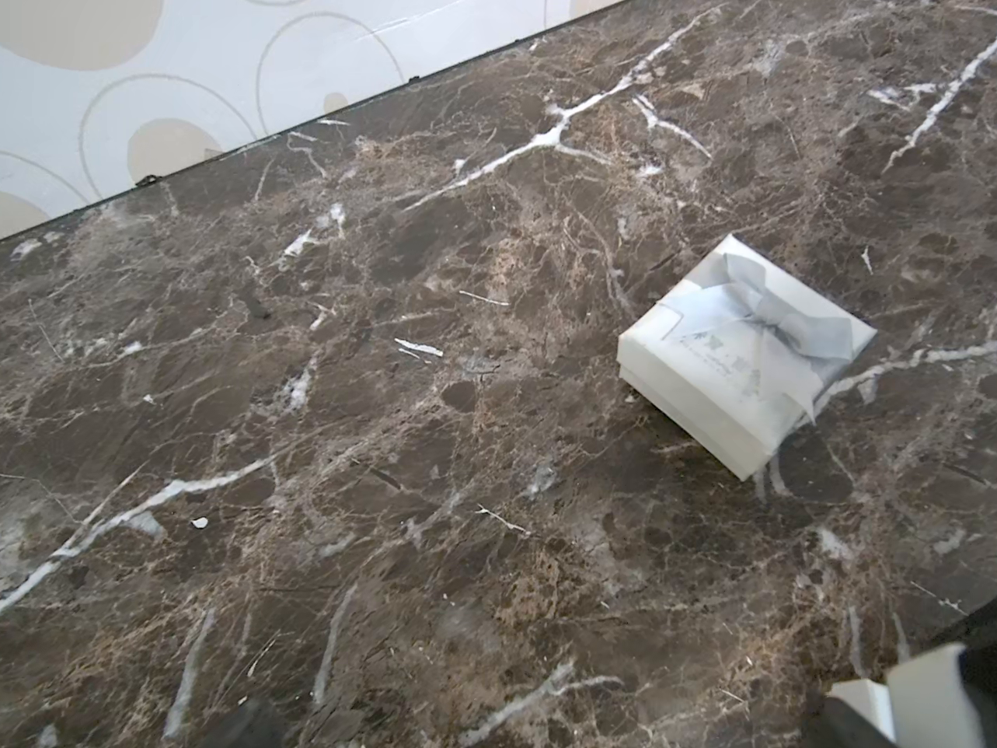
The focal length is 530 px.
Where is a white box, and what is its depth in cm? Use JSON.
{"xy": [741, 315], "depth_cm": 21.3}
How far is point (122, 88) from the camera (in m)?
0.31
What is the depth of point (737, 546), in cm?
21.2
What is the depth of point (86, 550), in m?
0.22
